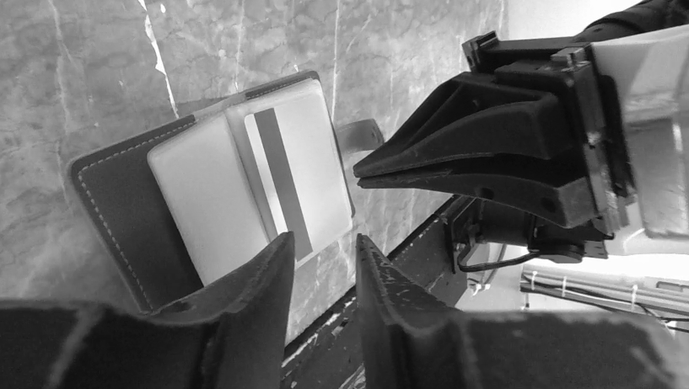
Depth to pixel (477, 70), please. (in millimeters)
199
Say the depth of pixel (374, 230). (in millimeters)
302
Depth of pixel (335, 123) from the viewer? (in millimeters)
254
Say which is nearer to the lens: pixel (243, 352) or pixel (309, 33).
pixel (243, 352)
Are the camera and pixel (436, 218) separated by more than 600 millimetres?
no
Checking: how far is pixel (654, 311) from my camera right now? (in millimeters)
633
